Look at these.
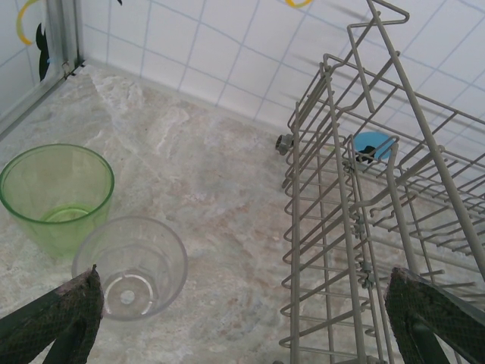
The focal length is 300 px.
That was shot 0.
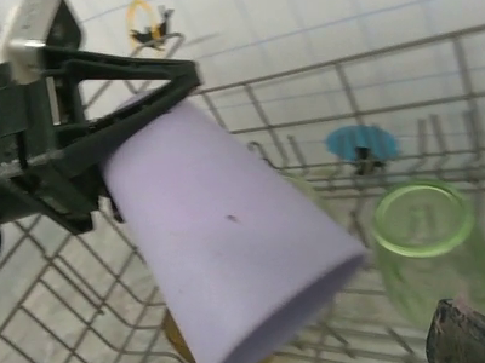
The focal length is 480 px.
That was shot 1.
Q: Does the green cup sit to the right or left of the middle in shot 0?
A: Left.
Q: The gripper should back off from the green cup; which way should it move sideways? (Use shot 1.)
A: Left.
